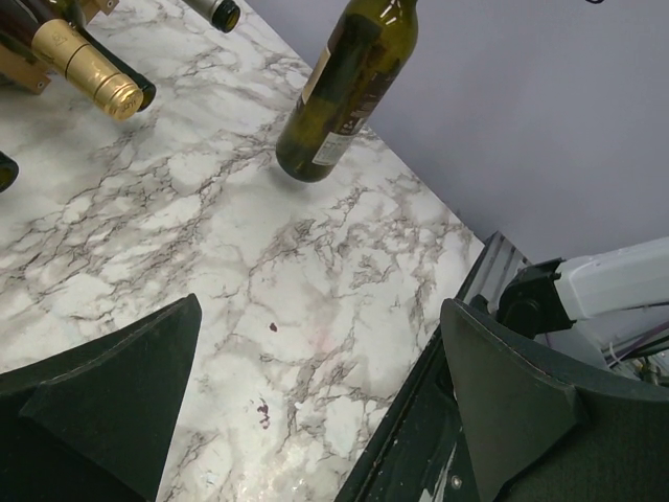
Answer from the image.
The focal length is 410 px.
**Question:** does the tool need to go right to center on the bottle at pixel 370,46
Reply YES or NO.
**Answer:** YES.

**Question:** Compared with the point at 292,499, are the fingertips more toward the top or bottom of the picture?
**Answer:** Top.

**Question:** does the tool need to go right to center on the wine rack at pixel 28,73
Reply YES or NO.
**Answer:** NO.

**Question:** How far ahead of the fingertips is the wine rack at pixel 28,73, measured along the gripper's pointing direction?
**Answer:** ~0.286m.

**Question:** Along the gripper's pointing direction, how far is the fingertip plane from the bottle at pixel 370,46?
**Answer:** ~0.294m.

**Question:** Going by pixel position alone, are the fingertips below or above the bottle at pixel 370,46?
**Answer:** Below.

